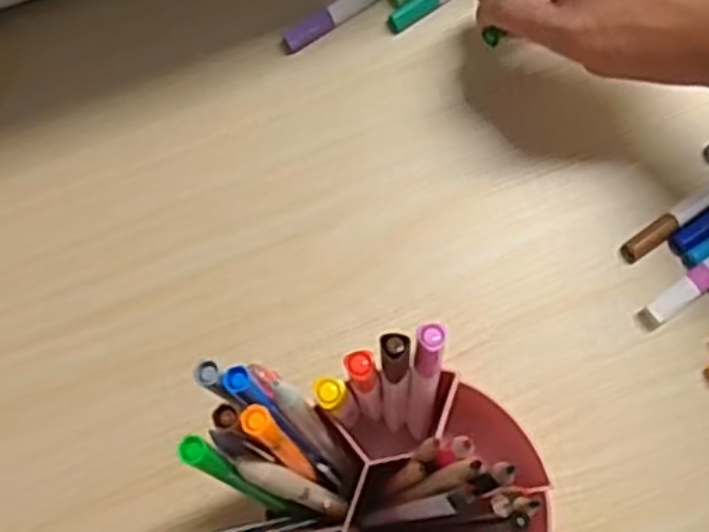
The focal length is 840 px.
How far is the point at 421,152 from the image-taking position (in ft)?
1.605

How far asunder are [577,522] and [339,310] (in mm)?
170

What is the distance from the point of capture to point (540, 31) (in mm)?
420

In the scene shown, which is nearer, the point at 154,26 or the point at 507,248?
the point at 507,248

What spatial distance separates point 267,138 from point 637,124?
0.715 ft

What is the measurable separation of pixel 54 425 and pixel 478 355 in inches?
9.38

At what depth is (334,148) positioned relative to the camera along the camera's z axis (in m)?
0.496

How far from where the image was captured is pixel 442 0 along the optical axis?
50.4 centimetres

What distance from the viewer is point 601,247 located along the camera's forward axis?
470mm

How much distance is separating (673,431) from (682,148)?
163 millimetres

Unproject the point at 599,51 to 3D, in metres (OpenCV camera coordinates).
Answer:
(0.122, -0.106, 0.408)

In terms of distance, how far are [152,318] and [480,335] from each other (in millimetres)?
188

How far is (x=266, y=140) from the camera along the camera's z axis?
0.501 meters

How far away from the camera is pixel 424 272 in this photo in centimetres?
47.5

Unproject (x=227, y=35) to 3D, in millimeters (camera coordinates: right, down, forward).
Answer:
(-79, -143, 517)

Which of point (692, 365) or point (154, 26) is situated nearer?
point (692, 365)

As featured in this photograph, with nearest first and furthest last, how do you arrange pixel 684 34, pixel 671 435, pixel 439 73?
pixel 684 34, pixel 671 435, pixel 439 73

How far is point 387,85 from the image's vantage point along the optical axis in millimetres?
499

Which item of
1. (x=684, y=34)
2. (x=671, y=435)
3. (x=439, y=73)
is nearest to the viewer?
(x=684, y=34)

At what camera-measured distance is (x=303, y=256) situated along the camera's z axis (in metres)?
0.490

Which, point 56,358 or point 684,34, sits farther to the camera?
point 56,358

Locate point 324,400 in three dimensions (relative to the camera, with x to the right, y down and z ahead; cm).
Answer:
(-1.1, 5.1, 31.9)

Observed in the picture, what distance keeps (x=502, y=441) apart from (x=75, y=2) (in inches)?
14.93
